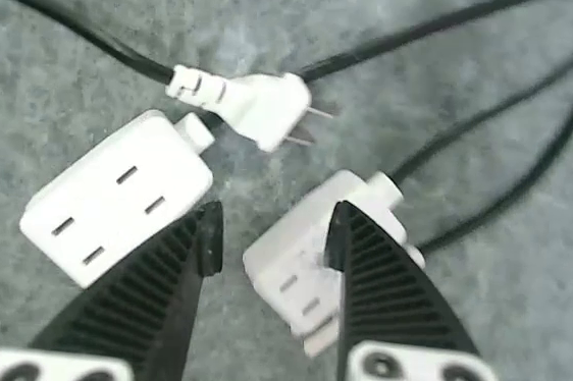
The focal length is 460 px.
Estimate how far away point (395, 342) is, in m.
0.08
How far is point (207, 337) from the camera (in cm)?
16.9
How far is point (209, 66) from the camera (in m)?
0.14
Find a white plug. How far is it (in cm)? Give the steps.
Pixel: (143, 177)
Edges: (44, 252), (207, 129)
Apparent size = √((207 − 44)² + (252 − 129)²) = 204 px
Physical size ≈ 5.7 cm
Distance = focal length × physical size / apparent size = 460 × 5.7 / 204 = 12.9 cm
